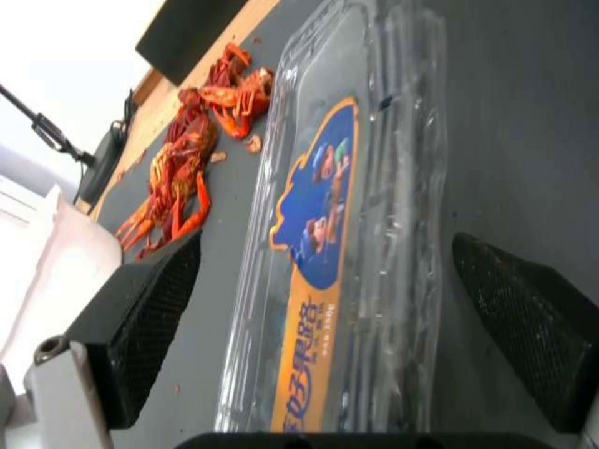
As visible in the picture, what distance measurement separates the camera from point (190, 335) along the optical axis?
0.248 metres

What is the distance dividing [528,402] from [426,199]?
0.077 meters

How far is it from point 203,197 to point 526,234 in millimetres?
256

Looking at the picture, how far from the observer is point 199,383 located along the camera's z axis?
22.1 cm

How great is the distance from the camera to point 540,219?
120 millimetres

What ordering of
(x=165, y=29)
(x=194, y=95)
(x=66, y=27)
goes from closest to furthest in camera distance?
1. (x=194, y=95)
2. (x=165, y=29)
3. (x=66, y=27)

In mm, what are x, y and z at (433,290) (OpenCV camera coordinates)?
(61, 23, 138)

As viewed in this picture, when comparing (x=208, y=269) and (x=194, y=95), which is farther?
(x=194, y=95)

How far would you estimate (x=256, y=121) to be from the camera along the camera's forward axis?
0.291 metres

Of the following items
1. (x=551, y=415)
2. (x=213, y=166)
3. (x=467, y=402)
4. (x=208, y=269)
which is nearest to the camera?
(x=551, y=415)

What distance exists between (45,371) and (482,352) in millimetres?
137

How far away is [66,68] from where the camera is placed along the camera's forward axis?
691mm

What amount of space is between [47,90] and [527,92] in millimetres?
946

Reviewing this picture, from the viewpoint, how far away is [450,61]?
0.574 feet

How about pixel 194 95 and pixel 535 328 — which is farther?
pixel 194 95

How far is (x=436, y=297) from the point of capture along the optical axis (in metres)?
0.136

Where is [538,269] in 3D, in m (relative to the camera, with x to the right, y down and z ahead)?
(0.069, 0.010, 0.087)

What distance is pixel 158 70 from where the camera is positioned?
0.511 meters

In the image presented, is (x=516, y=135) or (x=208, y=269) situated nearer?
(x=516, y=135)

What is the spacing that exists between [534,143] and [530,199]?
21mm

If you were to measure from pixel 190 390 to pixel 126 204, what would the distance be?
34.5 centimetres

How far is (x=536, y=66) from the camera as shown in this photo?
142 mm

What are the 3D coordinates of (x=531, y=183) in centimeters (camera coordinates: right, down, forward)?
(9.8, -1.3, 12.7)
